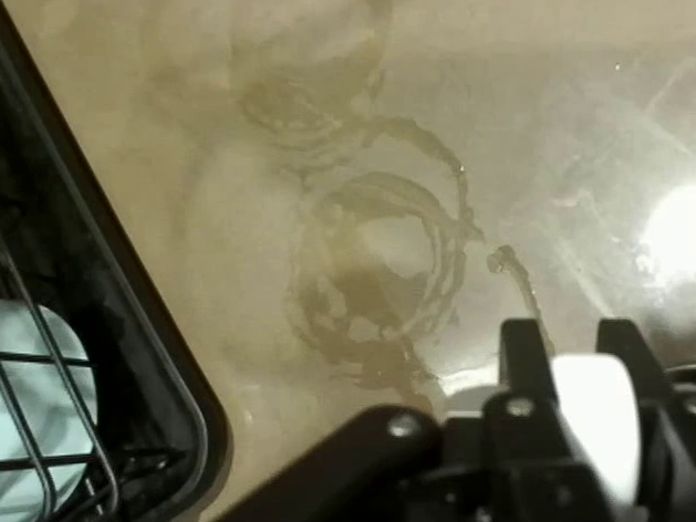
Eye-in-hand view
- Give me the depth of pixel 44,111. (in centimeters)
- 37.1 cm
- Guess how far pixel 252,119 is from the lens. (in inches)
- 13.0 in
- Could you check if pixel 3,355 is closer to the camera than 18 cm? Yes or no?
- No
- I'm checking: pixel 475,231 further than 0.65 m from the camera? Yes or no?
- No
